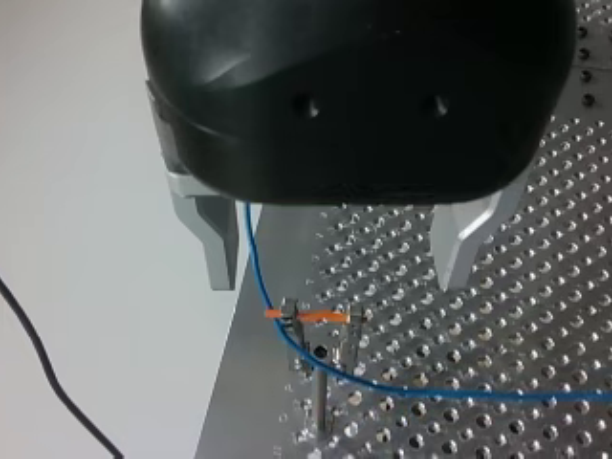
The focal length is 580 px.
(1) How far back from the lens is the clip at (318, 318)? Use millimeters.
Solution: 226 mm
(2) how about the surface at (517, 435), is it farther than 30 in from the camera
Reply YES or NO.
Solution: NO
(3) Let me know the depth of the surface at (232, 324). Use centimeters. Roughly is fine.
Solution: 40 cm
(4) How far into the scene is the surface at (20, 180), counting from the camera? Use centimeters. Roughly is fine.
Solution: 49 cm
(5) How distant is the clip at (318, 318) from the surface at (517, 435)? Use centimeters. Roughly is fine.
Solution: 20 cm
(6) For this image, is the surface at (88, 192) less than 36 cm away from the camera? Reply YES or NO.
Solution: NO
